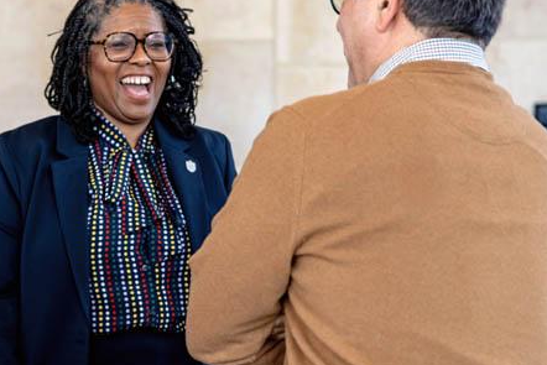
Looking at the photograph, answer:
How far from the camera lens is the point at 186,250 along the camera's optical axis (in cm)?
262

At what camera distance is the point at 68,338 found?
8.28ft

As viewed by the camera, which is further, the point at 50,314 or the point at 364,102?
the point at 50,314

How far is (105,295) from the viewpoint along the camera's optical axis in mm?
2539

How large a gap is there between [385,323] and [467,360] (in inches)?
4.3

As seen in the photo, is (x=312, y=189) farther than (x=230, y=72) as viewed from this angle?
No

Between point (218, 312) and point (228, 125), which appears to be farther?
point (228, 125)

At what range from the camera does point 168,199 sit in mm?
2679

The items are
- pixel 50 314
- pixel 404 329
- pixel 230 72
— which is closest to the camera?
pixel 404 329

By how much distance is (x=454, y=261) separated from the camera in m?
1.59

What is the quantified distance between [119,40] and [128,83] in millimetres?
107

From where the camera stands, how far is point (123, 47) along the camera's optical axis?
9.08 feet

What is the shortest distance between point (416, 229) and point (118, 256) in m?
1.11

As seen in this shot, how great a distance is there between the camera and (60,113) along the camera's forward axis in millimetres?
2811

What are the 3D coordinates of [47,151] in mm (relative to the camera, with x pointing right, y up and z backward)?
(-482, 67, -2692)

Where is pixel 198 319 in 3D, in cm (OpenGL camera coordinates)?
(-10, -18, -170)

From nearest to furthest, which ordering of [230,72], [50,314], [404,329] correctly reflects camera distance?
[404,329]
[50,314]
[230,72]

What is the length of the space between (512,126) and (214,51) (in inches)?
187

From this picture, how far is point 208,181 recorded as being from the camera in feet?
9.14

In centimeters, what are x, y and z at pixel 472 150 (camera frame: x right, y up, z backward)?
(25, 4, -163)

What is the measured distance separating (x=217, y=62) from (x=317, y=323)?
4.81m

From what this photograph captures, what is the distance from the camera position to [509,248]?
5.32 ft

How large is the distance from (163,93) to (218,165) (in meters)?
0.22
